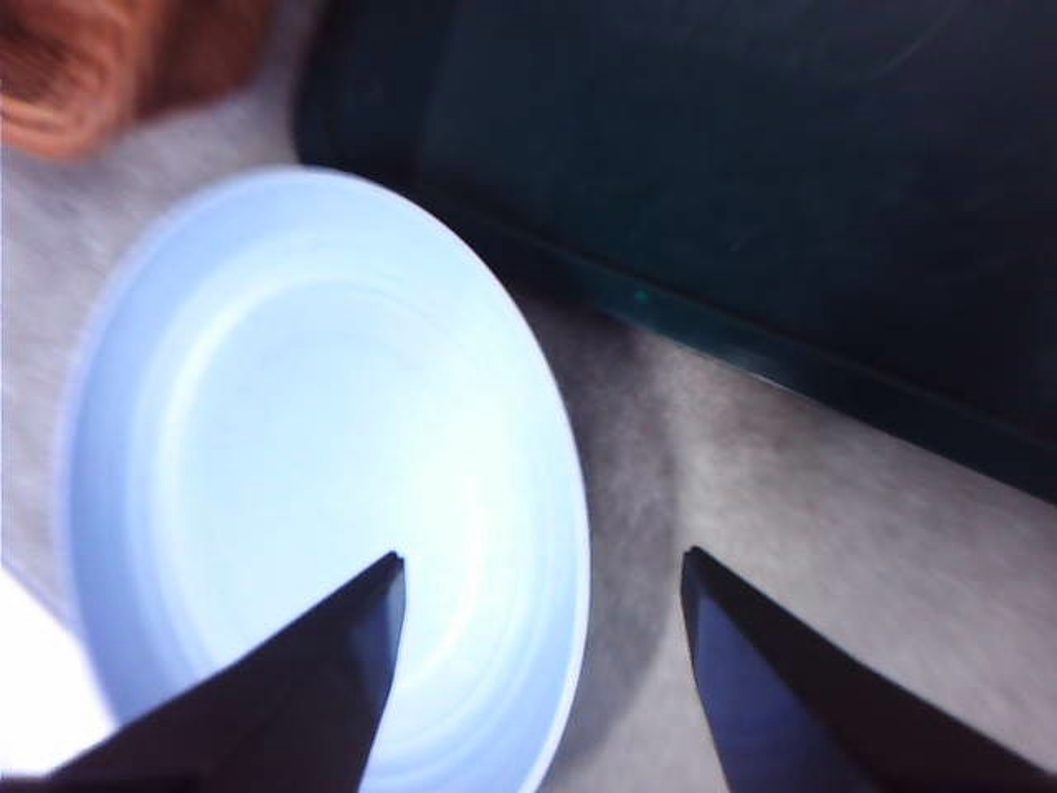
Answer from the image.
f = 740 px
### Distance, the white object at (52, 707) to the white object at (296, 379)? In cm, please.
roughly 19.3 cm

